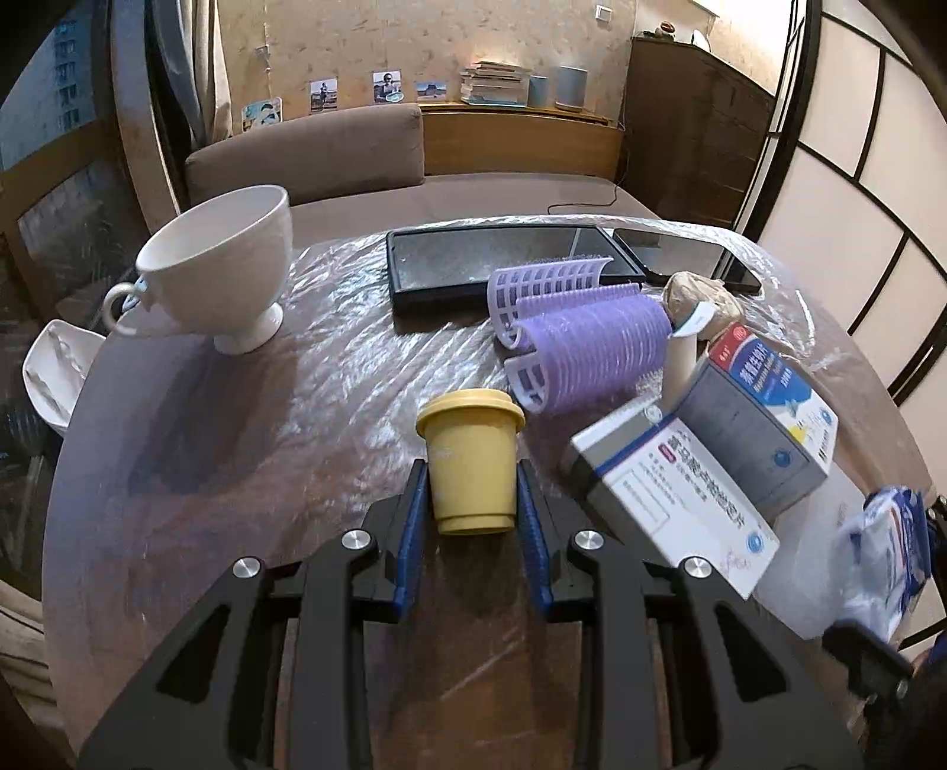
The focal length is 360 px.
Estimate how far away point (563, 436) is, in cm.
14.4
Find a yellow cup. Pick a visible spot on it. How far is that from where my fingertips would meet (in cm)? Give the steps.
Where the fingertips would meet: pixel (470, 480), depth ≈ 13.1 cm
Yellow cup: pixel (471, 462), depth ≈ 10.2 cm
Forward = object depth − fingertip depth = 10.2 − 13.1 = -2.9 cm
Right of the fingertips ≈ 0.0 cm
Down from the fingertips ≈ -1.3 cm
Distance = √(forward² + right² + down²) = √((-2.9)² + 0.0² + (-1.3)²) = 3.2 cm
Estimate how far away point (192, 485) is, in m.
0.12
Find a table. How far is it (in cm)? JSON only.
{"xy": [237, 474], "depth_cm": 12.4}
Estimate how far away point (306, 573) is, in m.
0.07
